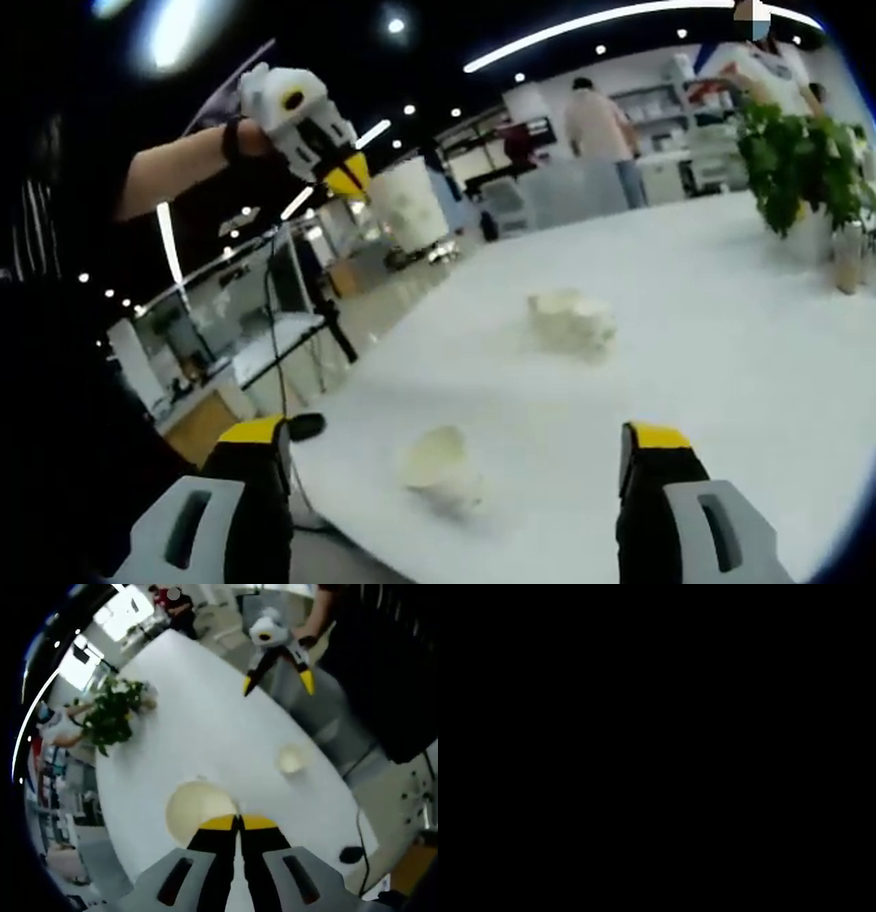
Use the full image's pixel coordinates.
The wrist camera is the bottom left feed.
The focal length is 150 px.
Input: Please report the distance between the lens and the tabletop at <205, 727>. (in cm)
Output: about 53 centimeters
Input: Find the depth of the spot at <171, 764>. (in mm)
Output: about 530 millimeters
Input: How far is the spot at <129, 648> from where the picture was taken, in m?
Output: about 1.73 meters
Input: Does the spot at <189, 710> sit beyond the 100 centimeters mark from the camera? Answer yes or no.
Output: no
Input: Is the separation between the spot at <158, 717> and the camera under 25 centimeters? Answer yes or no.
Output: no
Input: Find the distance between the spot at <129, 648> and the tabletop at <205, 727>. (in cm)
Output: about 301 centimeters
